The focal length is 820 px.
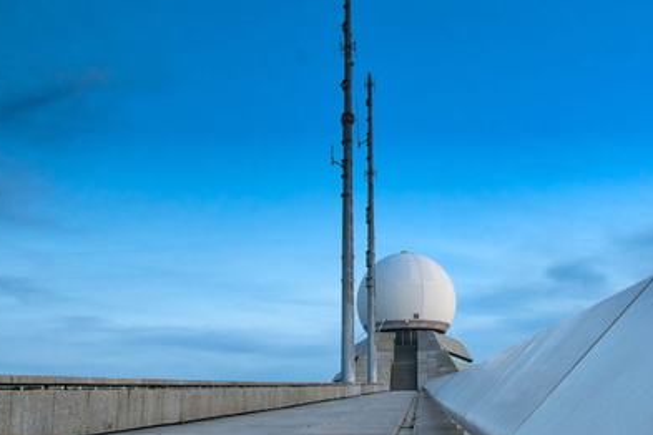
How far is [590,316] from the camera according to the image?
12.3ft

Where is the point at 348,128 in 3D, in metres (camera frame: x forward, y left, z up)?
(28.56, -0.78, 3.08)

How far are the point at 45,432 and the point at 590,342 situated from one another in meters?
8.41

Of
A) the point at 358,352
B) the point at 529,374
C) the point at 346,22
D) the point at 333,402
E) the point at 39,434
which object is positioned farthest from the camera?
the point at 358,352

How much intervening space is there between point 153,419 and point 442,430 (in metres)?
4.83

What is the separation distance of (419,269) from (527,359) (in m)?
56.3

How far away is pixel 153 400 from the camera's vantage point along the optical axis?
13.2m

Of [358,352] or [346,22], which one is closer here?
[346,22]

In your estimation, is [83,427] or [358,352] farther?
[358,352]

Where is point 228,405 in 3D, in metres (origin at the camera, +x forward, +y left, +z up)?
(16.61, 1.93, -3.77)

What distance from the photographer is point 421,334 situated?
199ft

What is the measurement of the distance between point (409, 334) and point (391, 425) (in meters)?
51.8

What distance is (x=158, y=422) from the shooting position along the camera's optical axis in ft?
44.1

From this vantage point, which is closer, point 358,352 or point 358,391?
point 358,391

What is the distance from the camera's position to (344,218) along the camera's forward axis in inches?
1125

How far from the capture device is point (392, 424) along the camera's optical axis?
39.5 feet

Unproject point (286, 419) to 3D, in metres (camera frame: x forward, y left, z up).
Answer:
(14.54, 0.68, -3.57)

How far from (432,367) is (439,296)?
19.8 ft

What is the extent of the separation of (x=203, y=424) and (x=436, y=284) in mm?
48630

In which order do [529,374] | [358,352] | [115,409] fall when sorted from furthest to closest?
1. [358,352]
2. [115,409]
3. [529,374]

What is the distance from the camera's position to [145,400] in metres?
12.8

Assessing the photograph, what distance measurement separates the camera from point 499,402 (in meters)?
4.27

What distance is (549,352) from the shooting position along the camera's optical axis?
160 inches
